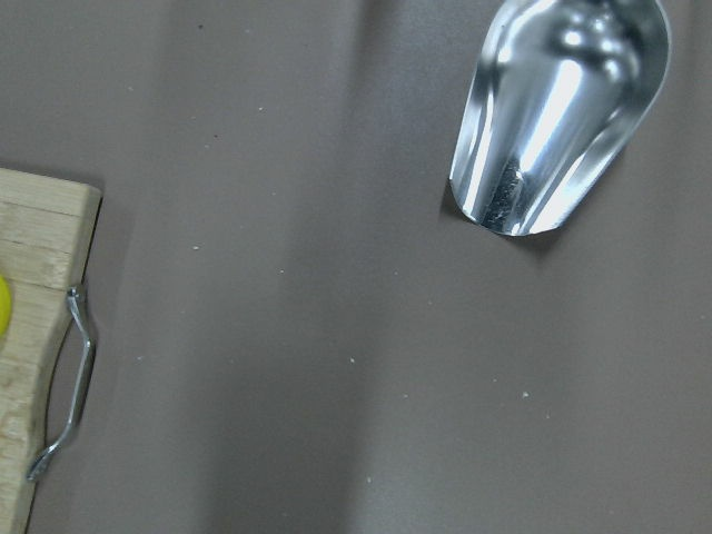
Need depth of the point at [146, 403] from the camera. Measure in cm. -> 31.4 cm
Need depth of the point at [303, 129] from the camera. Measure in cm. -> 32.2 cm
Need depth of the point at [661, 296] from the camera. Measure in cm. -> 30.2 cm
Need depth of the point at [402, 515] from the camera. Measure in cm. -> 30.0 cm
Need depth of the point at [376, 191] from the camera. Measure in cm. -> 31.6 cm
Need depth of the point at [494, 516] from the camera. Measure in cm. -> 29.8 cm
